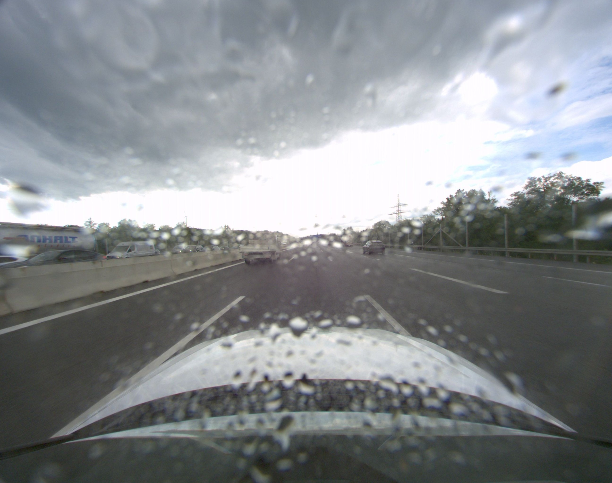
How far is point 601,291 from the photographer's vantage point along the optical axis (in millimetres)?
6434

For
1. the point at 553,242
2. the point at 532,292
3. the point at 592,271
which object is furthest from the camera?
the point at 553,242

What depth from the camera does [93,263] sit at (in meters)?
11.8

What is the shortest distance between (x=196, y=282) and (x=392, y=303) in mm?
7592

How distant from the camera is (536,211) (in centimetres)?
3927

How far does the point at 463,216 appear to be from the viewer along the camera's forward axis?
62.0 m

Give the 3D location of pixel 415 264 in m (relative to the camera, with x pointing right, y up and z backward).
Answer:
(6.94, -1.55, -15.14)

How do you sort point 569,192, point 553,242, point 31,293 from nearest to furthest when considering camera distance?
1. point 31,293
2. point 569,192
3. point 553,242

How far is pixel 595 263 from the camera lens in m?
13.9

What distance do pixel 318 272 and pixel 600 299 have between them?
354 inches

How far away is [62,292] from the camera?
6.29 metres

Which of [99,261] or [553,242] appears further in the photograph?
[553,242]

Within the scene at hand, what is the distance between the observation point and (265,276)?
10.4 meters

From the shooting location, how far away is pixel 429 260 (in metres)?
17.5

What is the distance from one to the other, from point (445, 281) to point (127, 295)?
1072 centimetres

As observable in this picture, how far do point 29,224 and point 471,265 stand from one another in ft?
102

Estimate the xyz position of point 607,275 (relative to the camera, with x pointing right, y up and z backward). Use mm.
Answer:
(12002, -1425, -9241)

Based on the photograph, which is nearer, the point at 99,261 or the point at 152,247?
the point at 99,261

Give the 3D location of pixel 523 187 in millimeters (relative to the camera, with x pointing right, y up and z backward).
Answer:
(39507, 9705, -42352)

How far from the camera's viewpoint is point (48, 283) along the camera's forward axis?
19.8 ft

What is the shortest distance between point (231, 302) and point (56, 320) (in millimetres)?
3549

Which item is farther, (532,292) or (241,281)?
(241,281)

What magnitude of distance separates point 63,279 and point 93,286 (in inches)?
33.1
